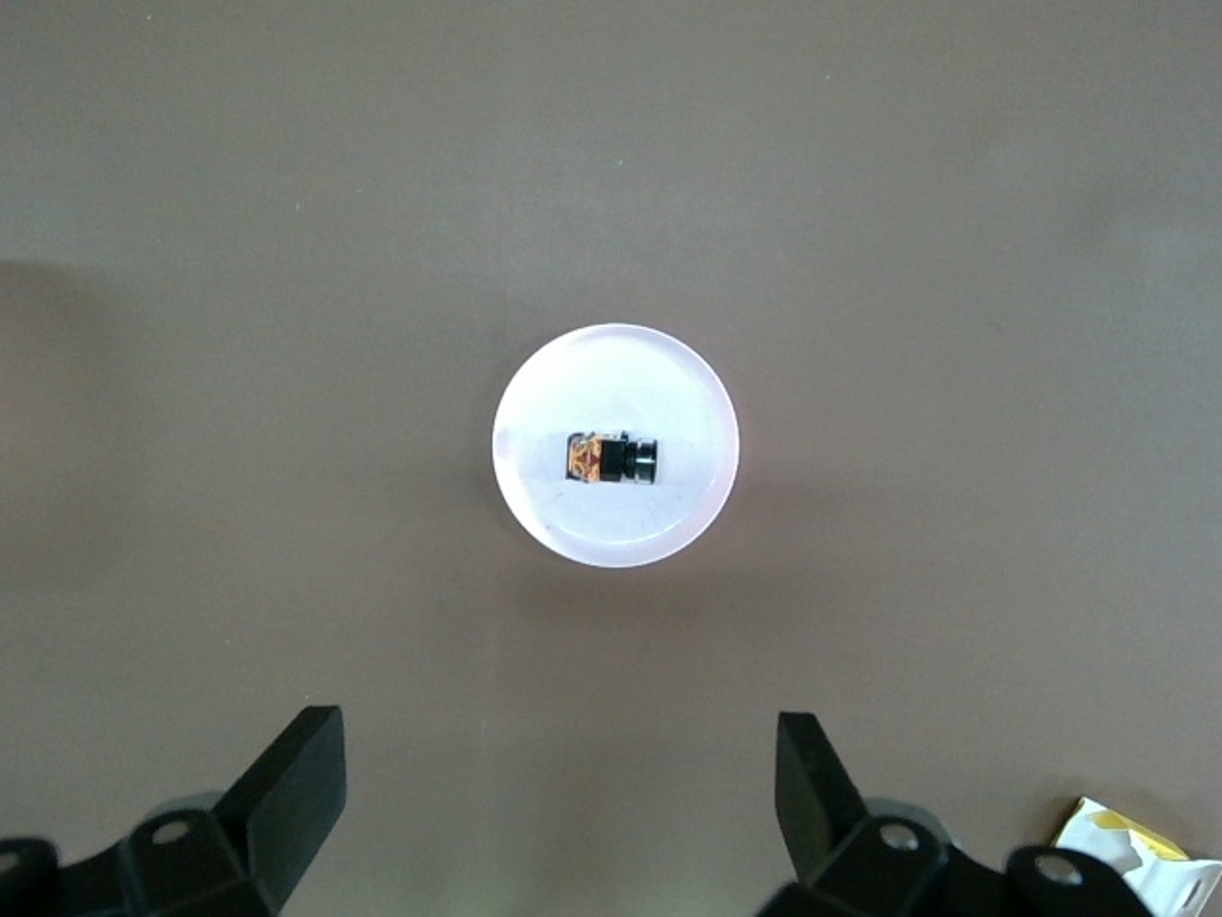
Planning a pinch grasp on the plate near x=631, y=381: how wide is it?
[a] 33 mm
[b] 104 mm
[c] 184 mm
[d] 59 mm
c
Camera distance of the plate near x=631, y=381?
[a] 2671 mm
[b] 1218 mm
[c] 556 mm
[d] 5855 mm
c
